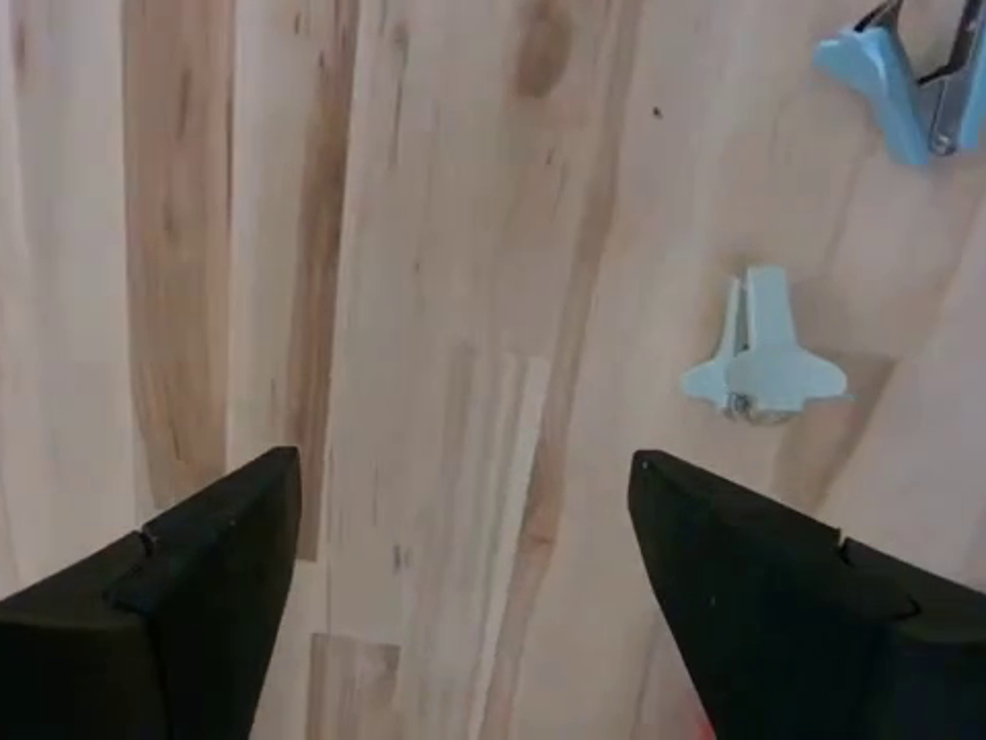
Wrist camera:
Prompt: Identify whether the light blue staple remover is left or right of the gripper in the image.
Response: right

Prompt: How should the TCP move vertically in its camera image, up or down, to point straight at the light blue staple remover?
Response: up

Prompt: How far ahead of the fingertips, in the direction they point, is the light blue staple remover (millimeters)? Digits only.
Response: 127

